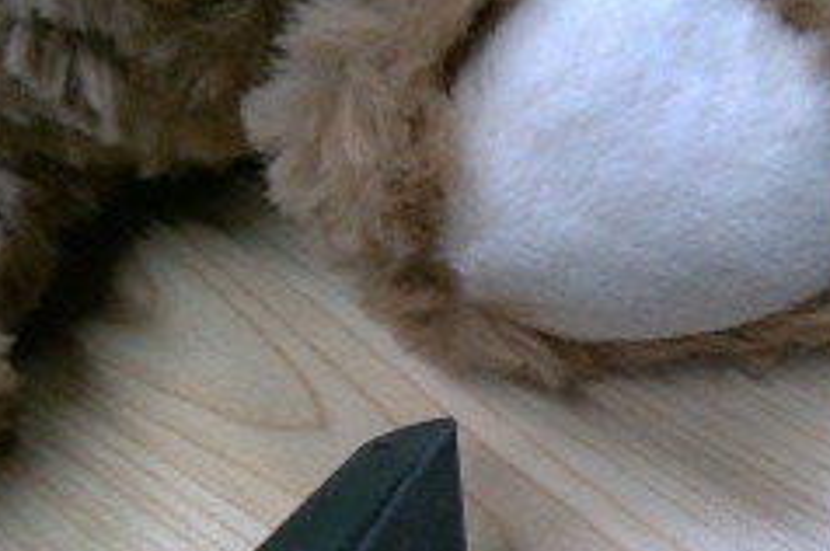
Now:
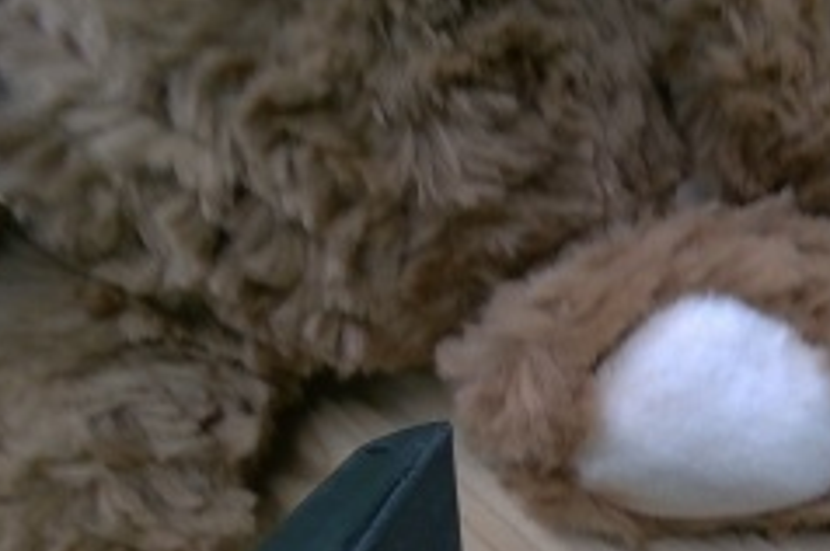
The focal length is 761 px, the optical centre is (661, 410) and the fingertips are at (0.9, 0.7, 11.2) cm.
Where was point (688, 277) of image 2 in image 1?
out of view
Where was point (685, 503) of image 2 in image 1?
[617, 314]
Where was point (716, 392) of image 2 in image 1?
[644, 113]
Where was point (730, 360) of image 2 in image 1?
[665, 57]
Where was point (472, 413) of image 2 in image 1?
[289, 190]
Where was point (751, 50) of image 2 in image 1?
out of view
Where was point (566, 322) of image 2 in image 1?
[400, 9]
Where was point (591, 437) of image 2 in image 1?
[454, 204]
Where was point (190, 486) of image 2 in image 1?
out of view
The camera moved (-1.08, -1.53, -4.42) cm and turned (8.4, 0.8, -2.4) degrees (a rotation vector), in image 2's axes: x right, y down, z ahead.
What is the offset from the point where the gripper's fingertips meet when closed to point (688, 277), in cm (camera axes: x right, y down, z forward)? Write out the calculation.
Match in image 1: out of view, so can't triangulate
Depth ≈ 12.4 cm
Right of the camera = (x - centre x) × depth / focal length = (688 - 661) × 12.4 / 761 = 0.4 cm
Down from the camera = (y - centre y) × depth / focal length = (277 - 410) × 12.4 / 761 = -2.2 cm
Offset = (right, down, depth) - fingertips = (0.4, -2.2, 12.4) - (0.9, 0.7, 11.2) = (-0.5, -2.9, 1.2) cm
If I closed now, would that point be between the fingertips? no
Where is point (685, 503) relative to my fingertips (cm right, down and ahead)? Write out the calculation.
Match in image 1: (617, 314)
Lens distortion: small
Corrected for the turn = (617, 314) rotated by (-8.4, -0.8, 2.4) degrees = (608, 424)
Shift in y = 424 - 503 = -79 px
Pixels from centre = 424 - 410 = 14 px
Depth = (focal length × move down - pixels from centre × move ahead) / shift = (761 × (-1.53) - 14 × (-4.42)) / (-79) = (-1164.33 - (-61.88)) / (-79) = -1102.45 / (-79) = 14.0 cm
Right of the camera = (x - centre x) × depth / focal length = (685 - 661) × 14.0 / 761 = 0.4 cm
Down from the camera = (y - centre y) × depth / focal length = (503 - 410) × 14.0 / 761 = 1.7 cm
Offset = (right, down, depth) - fingertips = (0.4, 1.7, 14.0) - (0.9, 0.7, 11.2) = (-0.5, 1.0, 2.8) cm
If I closed now, would that point be between the fingertips? no
